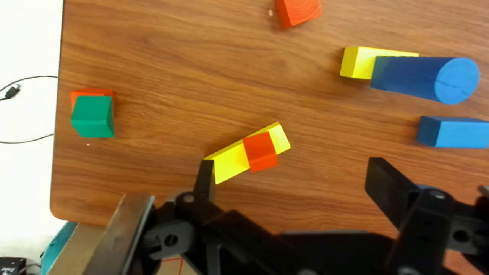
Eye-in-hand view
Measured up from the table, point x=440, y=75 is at 12.1 cm.
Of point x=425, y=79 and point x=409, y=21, point x=425, y=79 is higher.
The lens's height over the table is 29.5 cm.
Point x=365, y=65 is 3.0 cm above the table.
